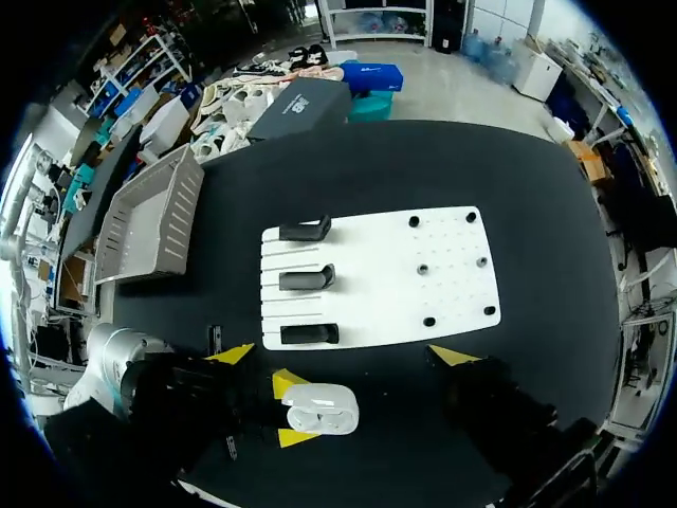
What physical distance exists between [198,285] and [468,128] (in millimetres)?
538

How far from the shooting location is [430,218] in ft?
0.86

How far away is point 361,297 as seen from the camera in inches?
10.01

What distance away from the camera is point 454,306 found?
23.6cm

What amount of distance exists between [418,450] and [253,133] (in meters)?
0.80

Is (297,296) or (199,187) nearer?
(297,296)

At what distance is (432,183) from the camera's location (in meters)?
0.28

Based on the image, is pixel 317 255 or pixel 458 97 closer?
pixel 317 255

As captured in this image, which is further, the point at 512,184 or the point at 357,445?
the point at 512,184

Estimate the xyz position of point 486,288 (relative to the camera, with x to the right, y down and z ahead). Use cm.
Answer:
(17.6, 2.8, 23.4)

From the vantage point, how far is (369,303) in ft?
0.83

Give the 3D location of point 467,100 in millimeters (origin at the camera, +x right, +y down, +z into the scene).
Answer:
(1038, -1390, 1262)

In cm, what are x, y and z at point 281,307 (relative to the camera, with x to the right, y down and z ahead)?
(-7.5, 5.1, 26.5)

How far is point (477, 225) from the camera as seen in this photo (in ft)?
0.83

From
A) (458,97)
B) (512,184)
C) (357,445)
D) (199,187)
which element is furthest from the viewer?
(458,97)

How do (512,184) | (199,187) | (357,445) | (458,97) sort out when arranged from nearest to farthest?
(357,445) → (512,184) → (199,187) → (458,97)

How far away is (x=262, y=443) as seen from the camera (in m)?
0.23

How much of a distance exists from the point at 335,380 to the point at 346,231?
0.18 metres

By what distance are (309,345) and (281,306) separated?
0.06 m

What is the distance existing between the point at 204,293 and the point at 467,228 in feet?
1.27

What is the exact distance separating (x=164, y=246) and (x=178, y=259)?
0.133ft

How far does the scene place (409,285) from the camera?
0.818 feet

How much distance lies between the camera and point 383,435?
0.22 metres
